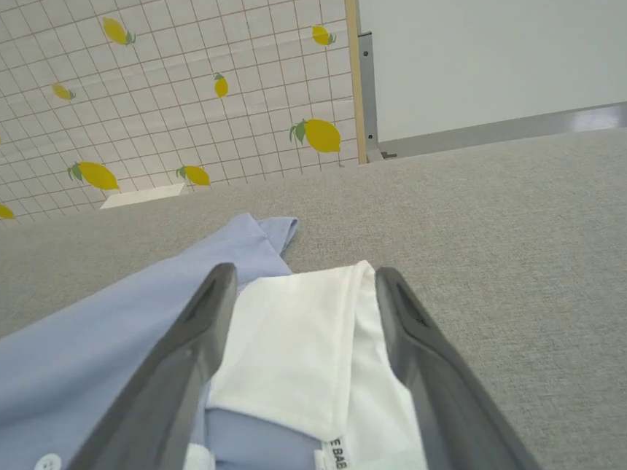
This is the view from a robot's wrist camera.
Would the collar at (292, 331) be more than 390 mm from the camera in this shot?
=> No.
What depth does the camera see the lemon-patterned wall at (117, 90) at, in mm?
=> About 794 mm.
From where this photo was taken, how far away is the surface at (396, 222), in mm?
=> About 293 mm.
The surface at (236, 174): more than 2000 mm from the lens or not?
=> No.
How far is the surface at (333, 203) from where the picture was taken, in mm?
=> About 334 mm.
